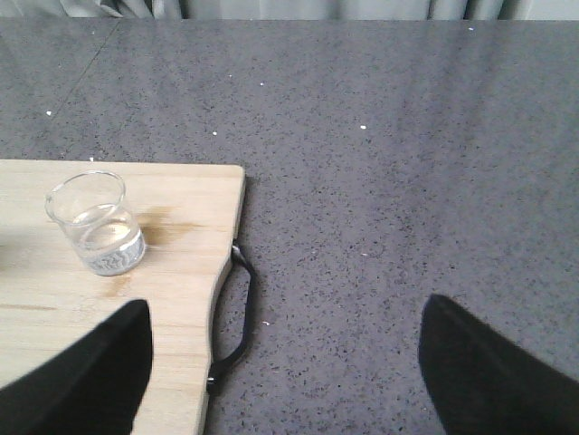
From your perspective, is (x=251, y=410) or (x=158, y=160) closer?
(x=251, y=410)

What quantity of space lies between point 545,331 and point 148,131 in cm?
39.2

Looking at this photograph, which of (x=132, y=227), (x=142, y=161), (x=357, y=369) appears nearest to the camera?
(x=357, y=369)

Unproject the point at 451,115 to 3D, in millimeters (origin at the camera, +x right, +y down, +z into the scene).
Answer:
(168, -97, 472)

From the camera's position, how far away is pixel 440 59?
0.549m

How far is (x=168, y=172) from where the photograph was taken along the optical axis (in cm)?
39.0

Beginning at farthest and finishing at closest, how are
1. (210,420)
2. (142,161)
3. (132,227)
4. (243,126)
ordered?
(243,126), (142,161), (132,227), (210,420)

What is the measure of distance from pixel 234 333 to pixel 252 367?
0.089 ft

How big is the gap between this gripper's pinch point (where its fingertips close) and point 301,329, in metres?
0.195

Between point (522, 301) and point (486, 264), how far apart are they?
3.6 cm

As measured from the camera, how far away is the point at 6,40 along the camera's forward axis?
598mm

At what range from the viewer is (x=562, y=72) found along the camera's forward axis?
525mm

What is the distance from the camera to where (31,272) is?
0.321m

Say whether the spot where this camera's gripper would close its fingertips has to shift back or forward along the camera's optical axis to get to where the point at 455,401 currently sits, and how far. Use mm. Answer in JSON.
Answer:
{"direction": "back", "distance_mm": 21}

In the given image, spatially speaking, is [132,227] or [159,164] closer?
[132,227]

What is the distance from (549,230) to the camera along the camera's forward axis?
0.363m

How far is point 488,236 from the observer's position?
360 mm

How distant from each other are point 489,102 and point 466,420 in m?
0.460

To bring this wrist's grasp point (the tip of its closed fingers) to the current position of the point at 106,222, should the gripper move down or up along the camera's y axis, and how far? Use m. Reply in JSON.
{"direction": "up", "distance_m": 0.022}

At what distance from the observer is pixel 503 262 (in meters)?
0.342

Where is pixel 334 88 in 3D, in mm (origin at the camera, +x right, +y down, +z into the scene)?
(48, -137, 511)

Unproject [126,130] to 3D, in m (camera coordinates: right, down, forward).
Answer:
(-0.173, -0.080, 0.462)

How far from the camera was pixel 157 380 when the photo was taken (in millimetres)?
265

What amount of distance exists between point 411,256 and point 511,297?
0.074 m

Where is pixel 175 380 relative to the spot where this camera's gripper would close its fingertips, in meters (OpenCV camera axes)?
(-0.070, 0.070, 0.148)

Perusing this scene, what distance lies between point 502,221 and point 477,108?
0.535 feet

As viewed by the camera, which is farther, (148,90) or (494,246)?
(148,90)
